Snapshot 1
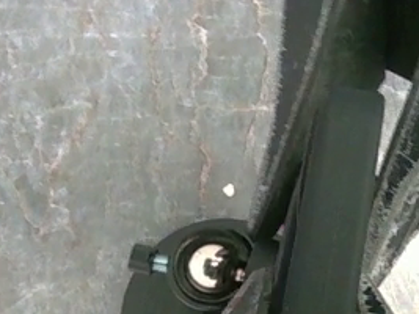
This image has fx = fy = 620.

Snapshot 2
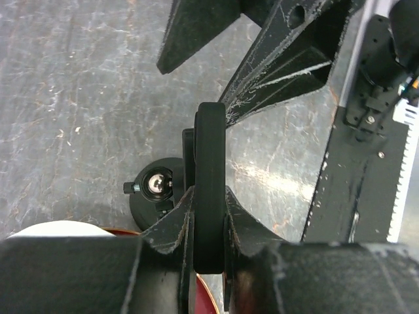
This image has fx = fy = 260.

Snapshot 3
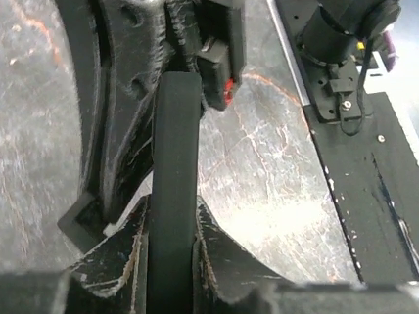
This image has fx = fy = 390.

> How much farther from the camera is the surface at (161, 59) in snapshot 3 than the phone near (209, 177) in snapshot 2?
3.4 cm
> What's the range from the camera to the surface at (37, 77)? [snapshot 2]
~37.9 cm
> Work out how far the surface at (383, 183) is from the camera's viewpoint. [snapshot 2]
~37.0 cm
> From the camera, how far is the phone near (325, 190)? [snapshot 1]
~10.5 cm
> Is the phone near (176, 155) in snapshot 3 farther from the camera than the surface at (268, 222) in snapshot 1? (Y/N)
N
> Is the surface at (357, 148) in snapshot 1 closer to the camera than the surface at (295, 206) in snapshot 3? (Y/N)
Y
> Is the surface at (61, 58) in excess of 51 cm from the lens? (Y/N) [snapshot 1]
N
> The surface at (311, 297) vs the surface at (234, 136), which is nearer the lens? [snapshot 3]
The surface at (311, 297)
